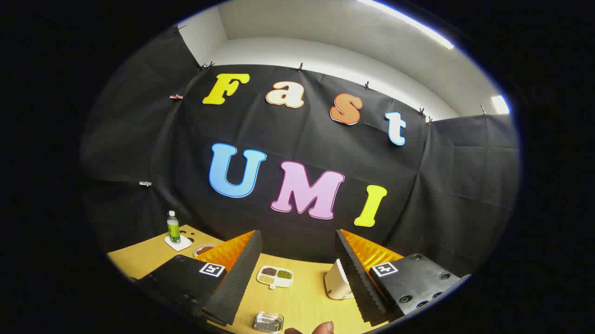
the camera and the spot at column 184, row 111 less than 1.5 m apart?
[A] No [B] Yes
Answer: B
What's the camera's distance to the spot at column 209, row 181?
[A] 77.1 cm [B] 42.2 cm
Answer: A
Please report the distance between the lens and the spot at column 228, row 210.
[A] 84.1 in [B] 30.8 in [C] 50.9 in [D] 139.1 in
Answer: B
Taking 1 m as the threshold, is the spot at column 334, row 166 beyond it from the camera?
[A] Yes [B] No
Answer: B
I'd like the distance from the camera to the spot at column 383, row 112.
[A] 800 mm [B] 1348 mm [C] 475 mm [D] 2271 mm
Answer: A
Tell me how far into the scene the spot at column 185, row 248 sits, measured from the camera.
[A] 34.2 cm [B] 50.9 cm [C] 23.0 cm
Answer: B
